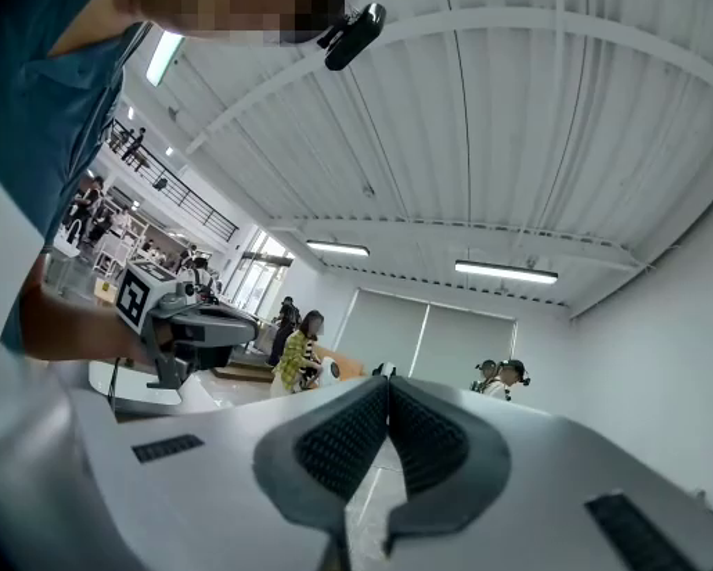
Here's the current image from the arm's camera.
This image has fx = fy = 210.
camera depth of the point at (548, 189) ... 115.6 centimetres.
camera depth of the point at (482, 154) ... 122.6 centimetres.
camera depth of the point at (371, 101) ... 121.9 centimetres.
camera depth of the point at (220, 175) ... 280.9 centimetres.
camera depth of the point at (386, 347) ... 413.5 centimetres.
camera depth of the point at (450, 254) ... 271.4 centimetres.
